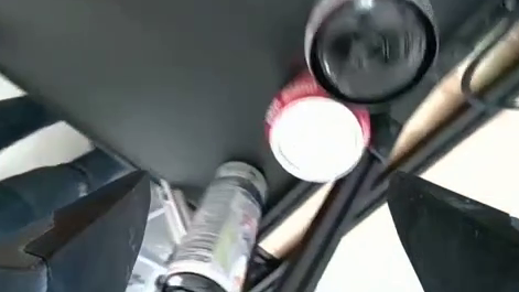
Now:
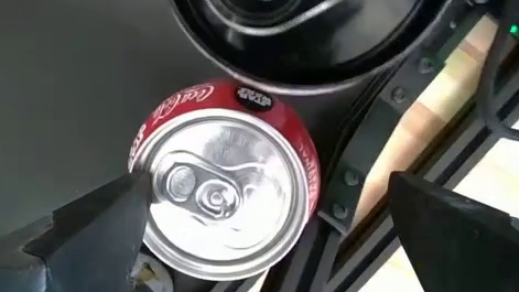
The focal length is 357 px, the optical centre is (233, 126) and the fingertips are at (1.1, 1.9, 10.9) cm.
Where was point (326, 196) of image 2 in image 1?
[373, 140]
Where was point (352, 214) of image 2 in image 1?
[389, 152]
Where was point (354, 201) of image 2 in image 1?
[391, 145]
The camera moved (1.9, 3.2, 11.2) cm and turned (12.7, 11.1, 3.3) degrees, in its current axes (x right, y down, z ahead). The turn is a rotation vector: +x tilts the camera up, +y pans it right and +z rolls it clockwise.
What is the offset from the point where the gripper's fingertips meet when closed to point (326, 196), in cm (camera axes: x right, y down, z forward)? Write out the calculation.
Same point in image 1: (373, 140)
Lens distortion: too large to triangulate
Depth ≈ 17.2 cm
Right of the camera = (x - centre x) * depth / focal length = (326 - 233) * 17.2 / 357 = 4.5 cm
Down from the camera = (y - centre y) * depth / focal length = (196 - 126) * 17.2 / 357 = 3.4 cm
Offset = (right, down, depth) - fingertips = (4.5, 3.4, 17.2) - (1.1, 1.9, 10.9) = (3.4, 1.5, 6.3) cm
Between the fingers? no
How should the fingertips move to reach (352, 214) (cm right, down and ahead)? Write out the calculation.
Same point in image 1: (389, 152)
Lens distortion: too large to triangulate
Depth ≈ 17.0 cm
Right of the camera = (x - centre x) * depth / focal length = (352 - 233) * 17.0 / 357 = 5.7 cm
Down from the camera = (y - centre y) * depth / focal length = (214 - 126) * 17.0 / 357 = 4.2 cm
Offset = (right, down, depth) - fingertips = (5.7, 4.2, 17.0) - (1.1, 1.9, 10.9) = (4.6, 2.3, 6.1) cm
Between the fingers? no
